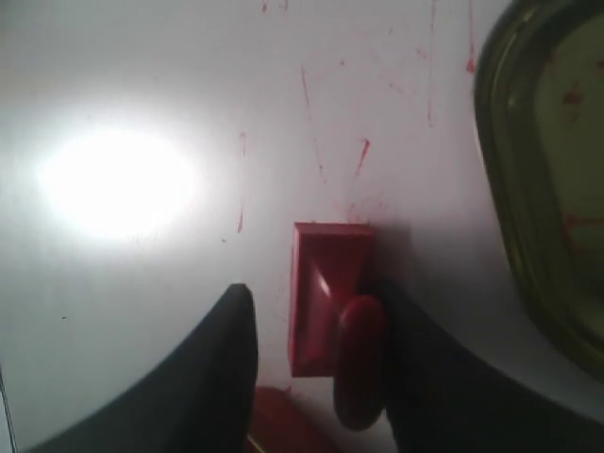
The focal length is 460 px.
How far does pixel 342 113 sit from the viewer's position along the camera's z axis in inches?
5.90

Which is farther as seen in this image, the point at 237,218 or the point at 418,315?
the point at 237,218

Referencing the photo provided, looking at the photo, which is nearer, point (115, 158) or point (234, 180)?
point (234, 180)

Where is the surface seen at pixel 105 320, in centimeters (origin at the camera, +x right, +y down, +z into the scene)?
(-11.8, 6.8, 28.2)

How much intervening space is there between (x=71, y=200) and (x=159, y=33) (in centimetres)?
14.6

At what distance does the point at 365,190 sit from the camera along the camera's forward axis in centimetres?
14.4

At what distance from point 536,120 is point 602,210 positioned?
0.96 inches

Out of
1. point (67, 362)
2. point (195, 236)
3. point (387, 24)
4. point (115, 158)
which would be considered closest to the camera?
point (387, 24)

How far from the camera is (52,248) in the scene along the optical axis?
34.5 cm

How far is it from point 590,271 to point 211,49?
160 mm

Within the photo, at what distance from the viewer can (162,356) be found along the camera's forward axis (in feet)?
0.77

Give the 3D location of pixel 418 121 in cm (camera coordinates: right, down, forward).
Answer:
(3.3, -2.4, 13.1)

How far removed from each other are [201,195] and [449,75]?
120mm

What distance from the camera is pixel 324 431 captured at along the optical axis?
158 millimetres

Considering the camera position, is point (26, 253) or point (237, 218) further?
point (26, 253)

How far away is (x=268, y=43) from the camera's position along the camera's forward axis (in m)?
0.17

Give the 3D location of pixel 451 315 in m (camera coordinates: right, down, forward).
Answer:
(0.040, 0.029, 0.125)

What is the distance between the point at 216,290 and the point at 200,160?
0.06 meters

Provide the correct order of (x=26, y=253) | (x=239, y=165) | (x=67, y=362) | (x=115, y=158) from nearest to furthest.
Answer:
(x=239, y=165), (x=115, y=158), (x=67, y=362), (x=26, y=253)

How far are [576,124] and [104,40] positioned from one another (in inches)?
9.92

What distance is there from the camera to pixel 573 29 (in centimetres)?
10.2

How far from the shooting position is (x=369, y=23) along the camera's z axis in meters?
0.14

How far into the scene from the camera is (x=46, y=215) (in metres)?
0.35
